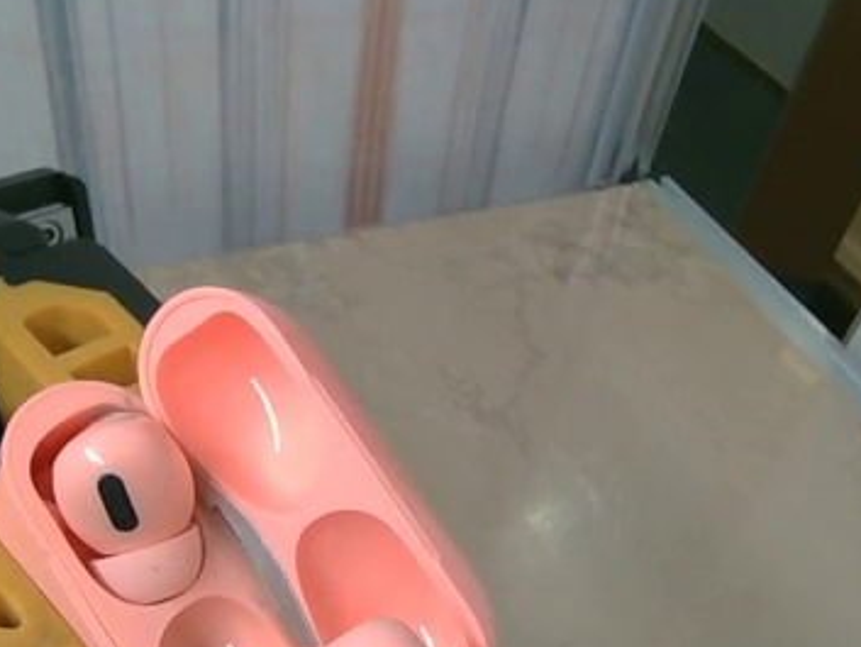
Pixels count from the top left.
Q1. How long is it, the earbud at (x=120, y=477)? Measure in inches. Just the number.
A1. 0.9

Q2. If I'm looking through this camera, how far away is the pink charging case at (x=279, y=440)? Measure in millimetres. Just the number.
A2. 118

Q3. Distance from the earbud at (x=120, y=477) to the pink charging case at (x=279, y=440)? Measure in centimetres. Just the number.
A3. 2.0

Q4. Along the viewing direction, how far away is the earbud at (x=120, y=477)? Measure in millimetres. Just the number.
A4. 106

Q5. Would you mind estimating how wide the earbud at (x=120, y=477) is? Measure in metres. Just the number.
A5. 0.015

